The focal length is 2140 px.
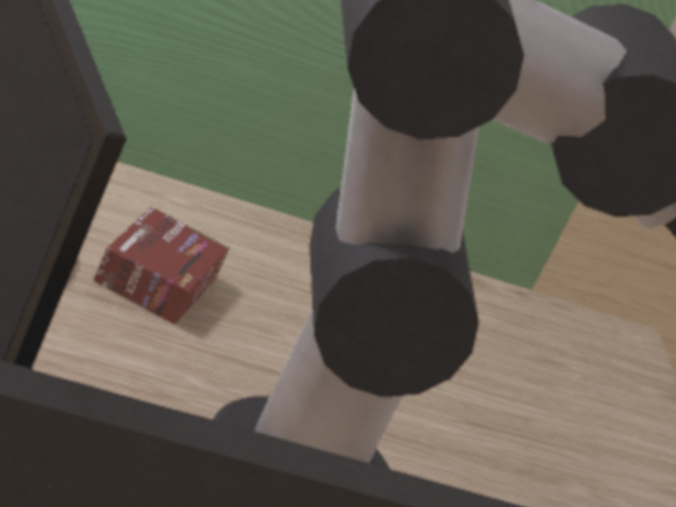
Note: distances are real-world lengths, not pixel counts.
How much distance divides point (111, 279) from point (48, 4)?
2.385 feet

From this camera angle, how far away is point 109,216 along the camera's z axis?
1645mm

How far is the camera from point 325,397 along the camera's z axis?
1347mm

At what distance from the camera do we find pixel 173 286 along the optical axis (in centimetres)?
153.8

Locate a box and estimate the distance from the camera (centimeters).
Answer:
(160, 265), 155.0 centimeters

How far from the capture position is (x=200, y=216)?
170.2cm

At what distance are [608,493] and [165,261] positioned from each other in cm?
37.1

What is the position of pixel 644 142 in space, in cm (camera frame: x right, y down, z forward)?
(19.0, -6.9, 132.3)

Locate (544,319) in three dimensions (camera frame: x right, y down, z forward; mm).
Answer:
(173, 55, 1789)

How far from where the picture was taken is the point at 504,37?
1.204 metres

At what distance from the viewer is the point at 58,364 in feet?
4.754

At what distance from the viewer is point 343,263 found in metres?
1.291

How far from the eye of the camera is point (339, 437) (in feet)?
4.456
